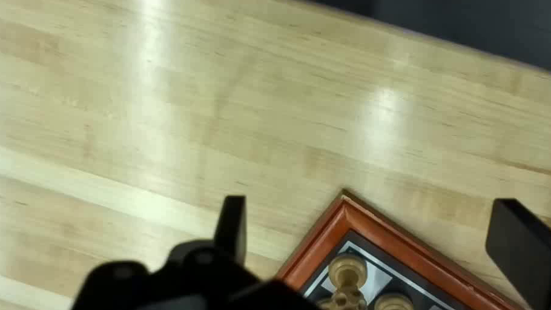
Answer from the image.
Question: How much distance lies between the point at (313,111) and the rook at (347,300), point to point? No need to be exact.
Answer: About 138 millimeters

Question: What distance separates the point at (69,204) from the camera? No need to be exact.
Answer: About 396 millimeters

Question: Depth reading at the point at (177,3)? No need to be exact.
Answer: About 328 millimeters

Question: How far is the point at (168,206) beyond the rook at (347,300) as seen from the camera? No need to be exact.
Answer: About 85 millimeters

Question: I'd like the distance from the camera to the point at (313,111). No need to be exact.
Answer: About 337 millimeters

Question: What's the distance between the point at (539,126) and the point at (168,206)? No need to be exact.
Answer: About 296 millimeters

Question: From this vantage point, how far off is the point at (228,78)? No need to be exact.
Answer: About 339 millimeters

